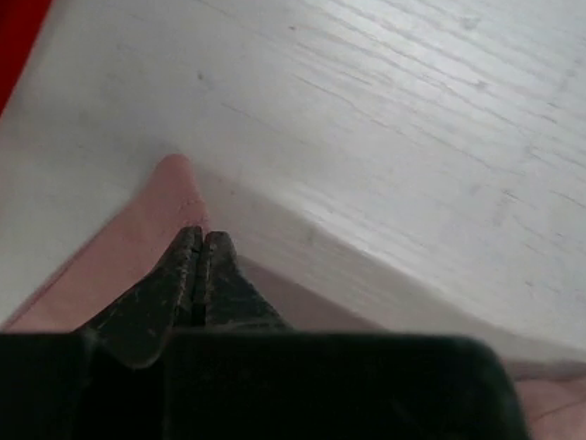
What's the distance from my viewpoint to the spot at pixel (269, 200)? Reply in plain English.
Roughly 18.5cm from the viewpoint.
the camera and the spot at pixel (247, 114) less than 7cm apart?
no
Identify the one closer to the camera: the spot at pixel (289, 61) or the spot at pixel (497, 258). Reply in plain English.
The spot at pixel (289, 61).
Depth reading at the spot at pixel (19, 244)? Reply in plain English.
Depth: 18.4cm.
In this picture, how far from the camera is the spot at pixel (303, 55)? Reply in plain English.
Looks like 16.7cm.
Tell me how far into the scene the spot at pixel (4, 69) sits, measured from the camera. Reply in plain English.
Around 15.4cm.
